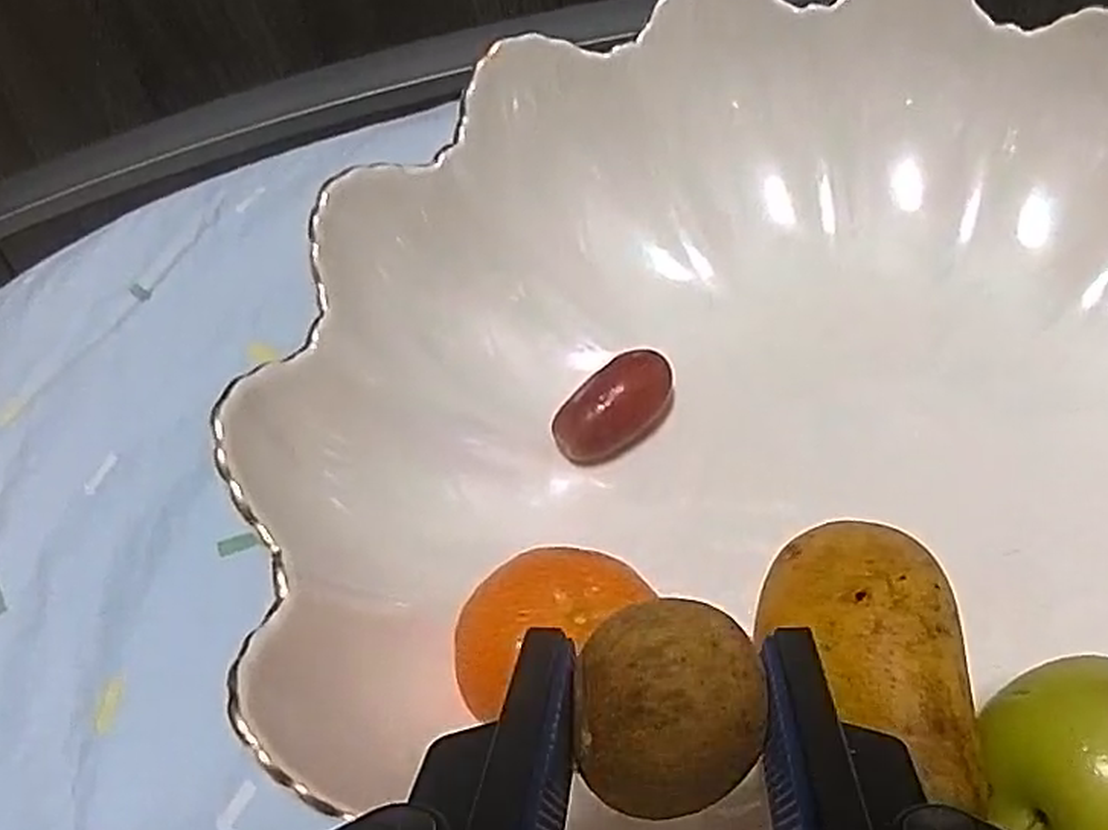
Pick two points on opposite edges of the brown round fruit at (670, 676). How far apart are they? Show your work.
Physical span: about 2.7 cm
Opposite edges: (670, 599), (670, 817)
Apparent span = 817 - 599 = 218 px
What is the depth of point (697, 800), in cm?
10.8
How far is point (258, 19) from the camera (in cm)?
39.7
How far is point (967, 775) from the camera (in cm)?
14.8
